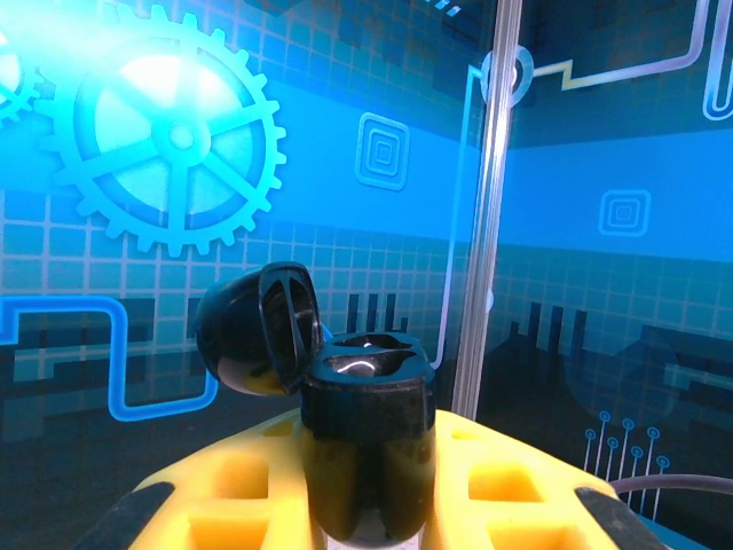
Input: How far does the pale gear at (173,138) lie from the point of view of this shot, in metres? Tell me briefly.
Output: The pale gear at (173,138) appears at a camera distance of 0.536 m.
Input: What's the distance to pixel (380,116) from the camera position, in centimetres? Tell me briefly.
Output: The distance between the lens and pixel (380,116) is 73.6 cm.
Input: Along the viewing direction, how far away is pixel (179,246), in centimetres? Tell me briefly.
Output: The depth of pixel (179,246) is 55.5 cm.
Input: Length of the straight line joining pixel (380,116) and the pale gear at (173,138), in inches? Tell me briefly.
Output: A straight line from pixel (380,116) to the pale gear at (173,138) would be 13.4 in long.
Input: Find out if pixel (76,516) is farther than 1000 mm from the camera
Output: No.
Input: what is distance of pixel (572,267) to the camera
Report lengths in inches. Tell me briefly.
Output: The estimated depth of pixel (572,267) from the camera is 31.4 in.
